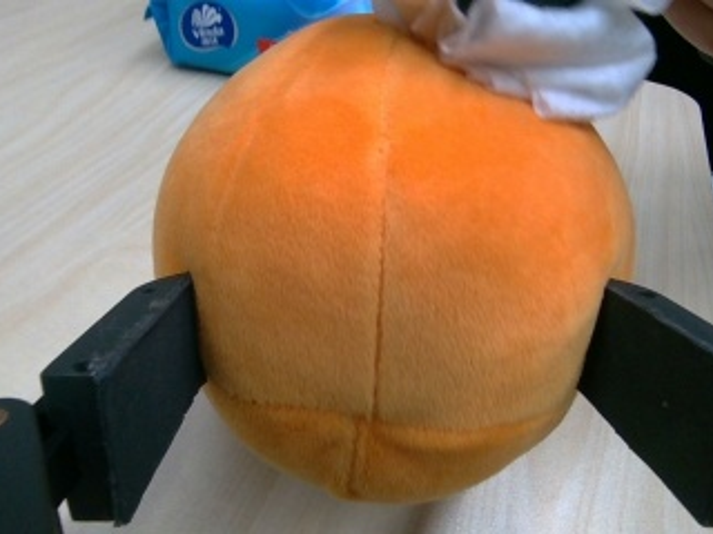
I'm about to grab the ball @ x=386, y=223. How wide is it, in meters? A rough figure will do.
0.08 meters.
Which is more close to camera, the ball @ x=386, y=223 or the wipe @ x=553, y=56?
The ball.
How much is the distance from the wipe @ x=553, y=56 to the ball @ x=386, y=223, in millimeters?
50 millimeters.
